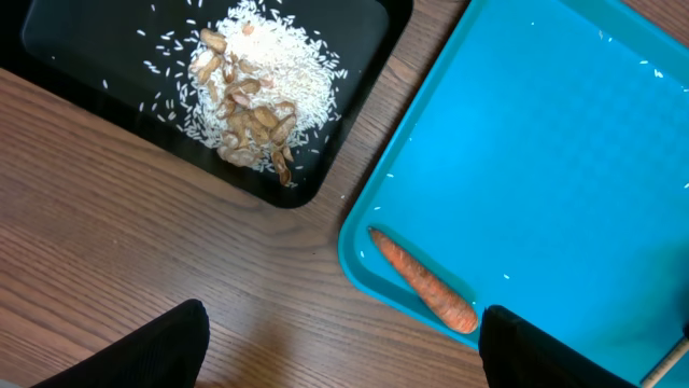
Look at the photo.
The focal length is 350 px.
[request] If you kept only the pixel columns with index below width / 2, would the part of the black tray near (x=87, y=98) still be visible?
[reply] yes
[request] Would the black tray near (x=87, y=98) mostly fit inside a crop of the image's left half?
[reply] yes
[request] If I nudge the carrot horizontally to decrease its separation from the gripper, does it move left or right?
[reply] left
